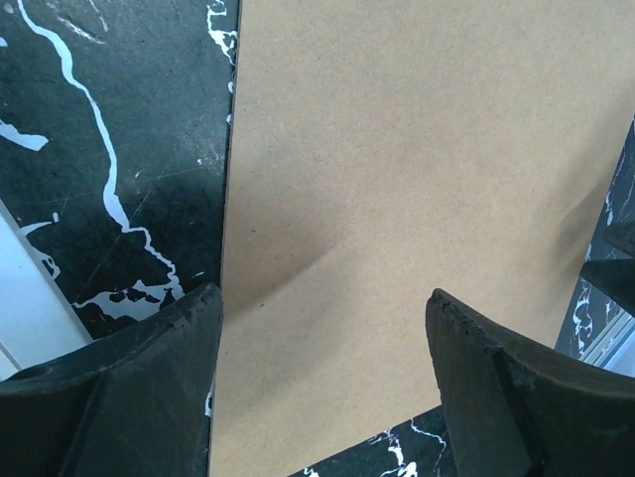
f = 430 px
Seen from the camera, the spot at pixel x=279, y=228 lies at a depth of 0.156m.
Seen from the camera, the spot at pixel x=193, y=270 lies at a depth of 0.144m.
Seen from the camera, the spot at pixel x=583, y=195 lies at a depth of 0.294m.
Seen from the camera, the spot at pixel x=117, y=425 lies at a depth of 0.075m.
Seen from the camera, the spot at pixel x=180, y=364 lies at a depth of 0.104m.
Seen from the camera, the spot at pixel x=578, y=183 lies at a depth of 0.283m.
